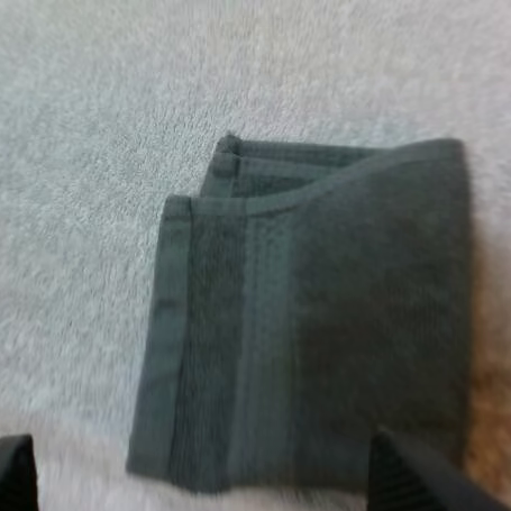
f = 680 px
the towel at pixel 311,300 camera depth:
0.295 m
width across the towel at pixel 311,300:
0.138 m
